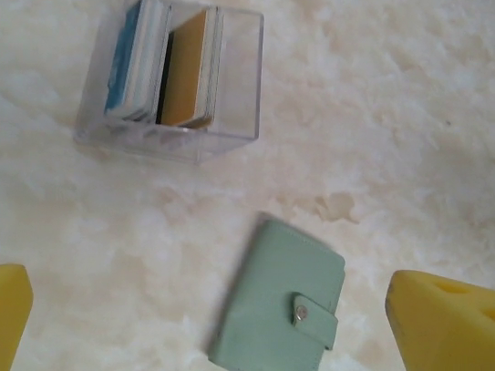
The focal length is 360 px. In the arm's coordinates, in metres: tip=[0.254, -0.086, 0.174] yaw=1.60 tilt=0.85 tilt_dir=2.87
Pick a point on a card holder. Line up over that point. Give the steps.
Card holder: at (281, 307)
Going straight down, the gripper lands at: (130, 284)
Error right in the image ≈ 0.107 m
Error up in the image ≈ -0.015 m
Image right, in the arm's axes = (cos(yaw), sin(yaw)) = (cos(1.60), sin(1.60)) = (-0.029, 1.000)
Image up, in the arm's axes = (-sin(yaw), cos(yaw)) = (-1.000, -0.029)
Move = error right × image right + error up × image up = 0.107 × (-0.029, 1.000) + (-0.015) × (-1.000, -0.029) = (0.012, 0.107) m
Goal = tip + move = (0.254, -0.086) + (0.012, 0.107) = (0.266, 0.021) m
Distance to move = √(0.012² + 0.107²) = 0.108 m
Already lined up (within 0.02 m)? 0.108 ≥ 0.02, so no
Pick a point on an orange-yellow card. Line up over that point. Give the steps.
Orange-yellow card: at (187, 70)
Going straight down, the gripper lands at: (130, 284)
Error right in the image ≈ 0.019 m
Error up in the image ≈ 0.134 m
Image right, in the arm's axes = (cos(yaw), sin(yaw)) = (cos(1.60), sin(1.60)) = (-0.029, 1.000)
Image up, in the arm's axes = (-sin(yaw), cos(yaw)) = (-1.000, -0.029)
Move = error right × image right + error up × image up = 0.019 × (-0.029, 1.000) + 0.134 × (-1.000, -0.029) = (-0.135, 0.015) m
Goal = tip + move = (0.254, -0.086) + (-0.135, 0.015) = (0.119, -0.071) m
Distance to move = √((-0.135)² + 0.015²) = 0.136 m
Already lined up (within 0.02 m)? 0.136 ≥ 0.02, so no
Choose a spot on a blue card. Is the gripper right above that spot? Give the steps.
Blue card: at (123, 56)
Going straight down, the gripper lands at: (130, 284)
Error right in the image ≈ -0.022 m
Error up in the image ≈ 0.140 m
Image right, in the arm's axes = (cos(yaw), sin(yaw)) = (cos(1.60), sin(1.60)) = (-0.029, 1.000)
Image up, in the arm's axes = (-sin(yaw), cos(yaw)) = (-1.000, -0.029)
Move = error right × image right + error up × image up = -0.022 × (-0.029, 1.000) + 0.140 × (-1.000, -0.029) = (-0.139, -0.026) m
Goal = tip + move = (0.254, -0.086) + (-0.139, -0.026) = (0.115, -0.112) m
Distance to move = √((-0.139)² + (-0.026)²) = 0.141 m
Lined up (within 0.02 m)? 0.141 ≥ 0.02, so no
